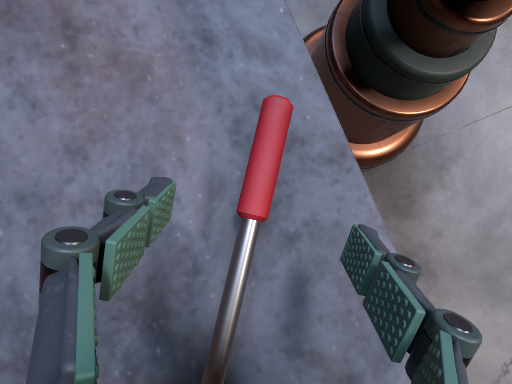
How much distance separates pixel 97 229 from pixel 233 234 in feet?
0.655

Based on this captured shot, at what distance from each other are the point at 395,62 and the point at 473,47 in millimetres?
171

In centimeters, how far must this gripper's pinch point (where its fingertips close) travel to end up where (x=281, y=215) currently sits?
14.6

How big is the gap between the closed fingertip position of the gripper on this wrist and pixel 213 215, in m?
0.145

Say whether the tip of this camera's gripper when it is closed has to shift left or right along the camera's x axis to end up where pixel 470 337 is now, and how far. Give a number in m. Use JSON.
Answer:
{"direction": "right", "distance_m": 0.066}

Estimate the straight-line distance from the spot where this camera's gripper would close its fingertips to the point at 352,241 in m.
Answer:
0.051

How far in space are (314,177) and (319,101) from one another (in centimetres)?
7.8

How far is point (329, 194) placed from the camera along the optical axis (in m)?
0.320

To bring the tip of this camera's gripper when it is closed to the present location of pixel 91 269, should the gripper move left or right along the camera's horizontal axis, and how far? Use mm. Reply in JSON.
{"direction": "left", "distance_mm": 49}

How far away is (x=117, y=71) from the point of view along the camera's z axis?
1.027 feet

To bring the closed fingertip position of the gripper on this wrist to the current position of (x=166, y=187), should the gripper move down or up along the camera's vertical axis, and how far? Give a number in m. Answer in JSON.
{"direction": "up", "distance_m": 0.023}

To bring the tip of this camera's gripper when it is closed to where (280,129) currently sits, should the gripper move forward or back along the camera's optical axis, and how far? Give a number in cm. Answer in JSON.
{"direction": "forward", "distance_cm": 10.7}

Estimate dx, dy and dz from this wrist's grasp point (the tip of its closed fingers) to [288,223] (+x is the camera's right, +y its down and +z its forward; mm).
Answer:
(29, 9, 144)

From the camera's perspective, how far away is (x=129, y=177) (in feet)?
0.997

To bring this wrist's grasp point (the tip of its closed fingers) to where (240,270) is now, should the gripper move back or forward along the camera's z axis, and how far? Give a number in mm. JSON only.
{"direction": "forward", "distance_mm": 96}

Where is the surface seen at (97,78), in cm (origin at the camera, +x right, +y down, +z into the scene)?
(-15.2, -10.9, 31.0)

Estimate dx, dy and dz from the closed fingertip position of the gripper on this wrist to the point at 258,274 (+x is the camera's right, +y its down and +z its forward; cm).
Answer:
(-0.1, 5.7, 13.7)

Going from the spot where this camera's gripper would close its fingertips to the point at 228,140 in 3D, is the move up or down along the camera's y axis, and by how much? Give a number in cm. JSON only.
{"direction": "up", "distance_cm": 7.1}

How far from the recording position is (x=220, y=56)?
12.74 inches

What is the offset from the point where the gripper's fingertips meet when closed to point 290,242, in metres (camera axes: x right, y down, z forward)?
(0.030, 0.027, 0.142)
